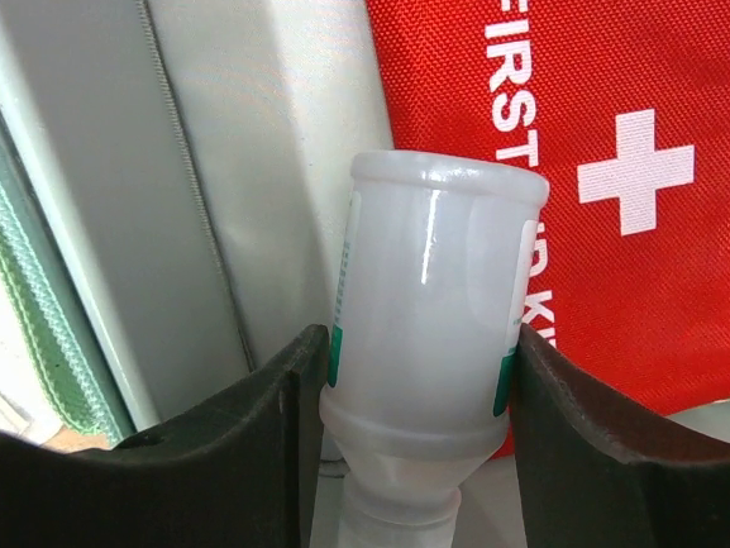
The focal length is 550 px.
**delta depth the red pouch at (635, 152) vs the white bottle at (434, 280)? Roughly is fine.**
Approximately 41 millimeters.

**What's the camera depth reading for pixel (549, 34)? Roughly is fine.**
Around 136 millimeters.

**I want to know how far pixel (628, 39) is from the camera. Roughly is fine.**
Estimated at 139 millimeters.

**What's the distance to pixel (290, 143) from the camera position? Roughly is fine.**
Roughly 156 millimeters from the viewpoint.

**Which is farther away in this picture, pixel (562, 428) or pixel (282, 368)?**
Pixel (282, 368), it's more distant.

